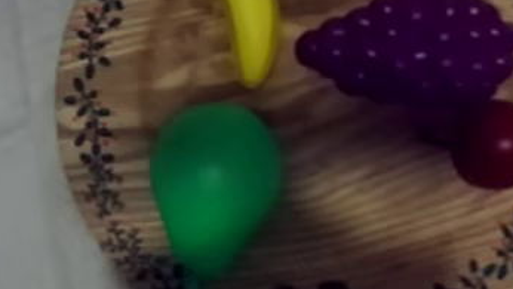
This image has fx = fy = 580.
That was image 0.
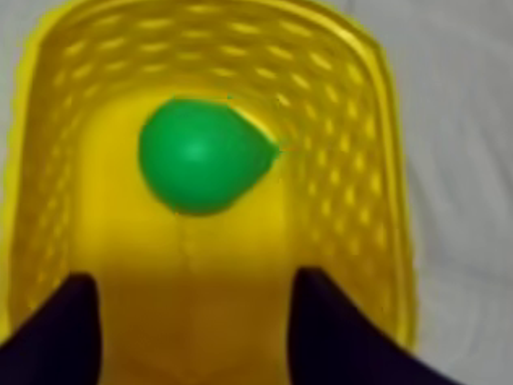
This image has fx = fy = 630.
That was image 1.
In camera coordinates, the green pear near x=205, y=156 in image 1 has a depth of 32.9 cm.
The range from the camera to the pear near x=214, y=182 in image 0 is 24.3 cm.
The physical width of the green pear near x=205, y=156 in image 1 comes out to 6.7 cm.
